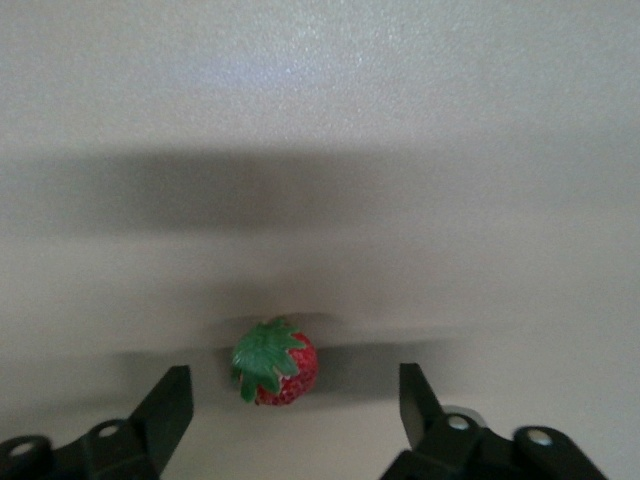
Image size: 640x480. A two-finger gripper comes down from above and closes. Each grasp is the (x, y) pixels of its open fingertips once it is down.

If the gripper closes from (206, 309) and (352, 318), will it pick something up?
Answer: No

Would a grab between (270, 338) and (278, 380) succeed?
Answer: No

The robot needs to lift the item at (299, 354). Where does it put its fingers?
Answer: [[205, 354], [345, 363]]

